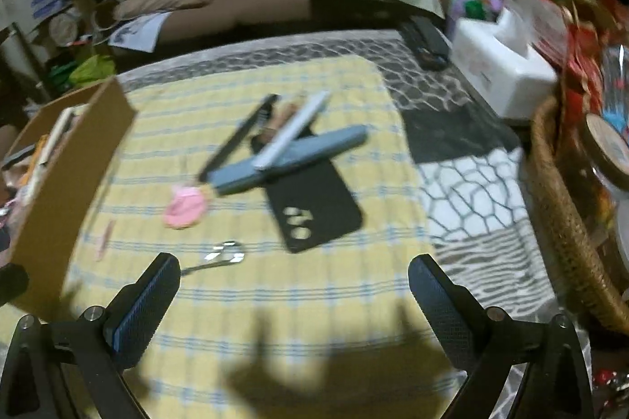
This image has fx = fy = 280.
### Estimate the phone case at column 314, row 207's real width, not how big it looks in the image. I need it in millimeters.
approx. 78 mm

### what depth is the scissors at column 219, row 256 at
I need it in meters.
approx. 0.243 m

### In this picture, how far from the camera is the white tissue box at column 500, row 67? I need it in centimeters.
approx. 25.9 cm

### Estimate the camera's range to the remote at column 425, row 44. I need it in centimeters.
approx. 42.1 cm

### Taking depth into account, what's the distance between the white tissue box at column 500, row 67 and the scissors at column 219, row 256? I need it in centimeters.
approx. 38.9 cm

